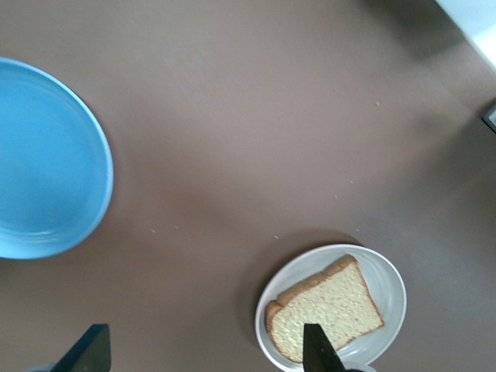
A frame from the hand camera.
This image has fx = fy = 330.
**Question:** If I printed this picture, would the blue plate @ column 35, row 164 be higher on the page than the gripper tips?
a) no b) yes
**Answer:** b

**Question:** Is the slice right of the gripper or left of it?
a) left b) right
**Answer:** b

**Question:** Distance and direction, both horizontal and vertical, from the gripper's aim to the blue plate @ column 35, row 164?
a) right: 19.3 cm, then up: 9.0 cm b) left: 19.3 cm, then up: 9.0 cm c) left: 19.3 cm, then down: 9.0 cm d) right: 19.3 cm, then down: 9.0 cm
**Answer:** b

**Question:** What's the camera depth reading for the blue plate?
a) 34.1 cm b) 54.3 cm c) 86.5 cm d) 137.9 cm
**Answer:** a

